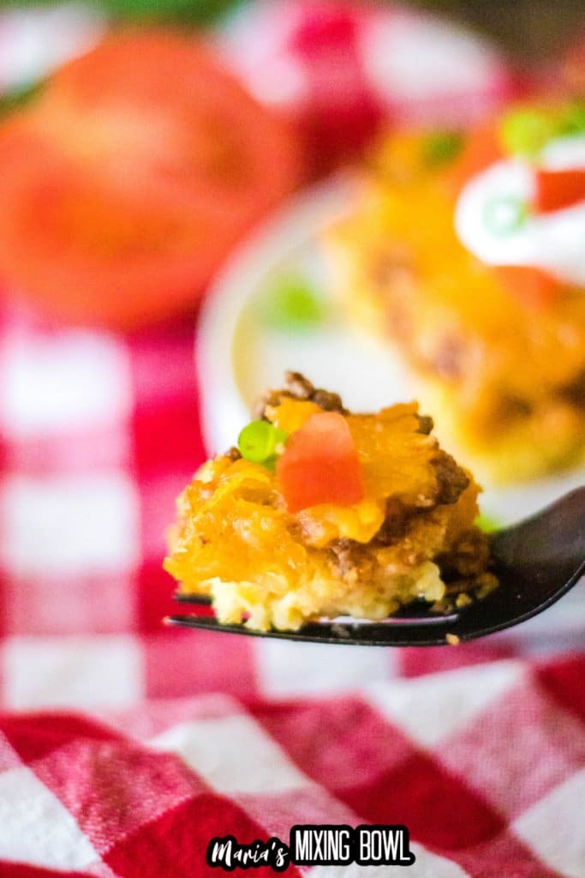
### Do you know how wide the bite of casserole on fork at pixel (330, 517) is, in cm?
3.7 centimetres

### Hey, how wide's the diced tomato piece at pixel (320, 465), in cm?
1.0 centimetres

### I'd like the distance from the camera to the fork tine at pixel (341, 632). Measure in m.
0.182 metres

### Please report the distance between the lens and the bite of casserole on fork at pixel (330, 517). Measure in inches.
6.6 inches

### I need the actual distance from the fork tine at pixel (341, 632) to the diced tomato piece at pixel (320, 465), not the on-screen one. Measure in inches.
1.0 inches

